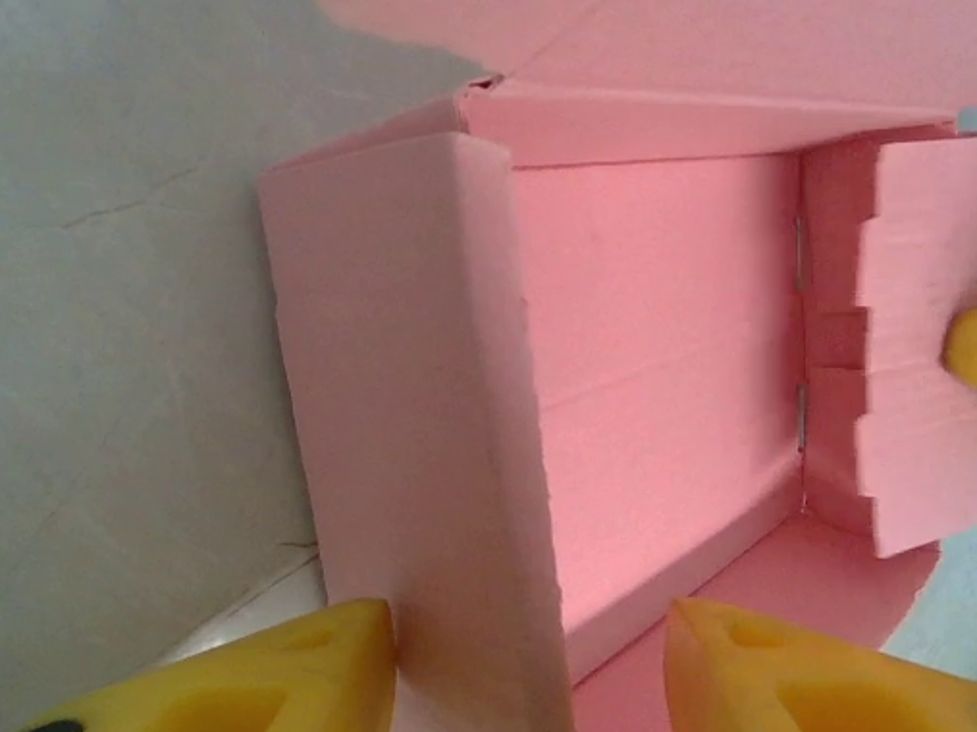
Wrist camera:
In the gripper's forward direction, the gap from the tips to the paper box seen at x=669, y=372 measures 2.9 inches.
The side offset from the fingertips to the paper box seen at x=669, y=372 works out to 1.2 inches right.
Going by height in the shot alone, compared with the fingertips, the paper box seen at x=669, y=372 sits higher.
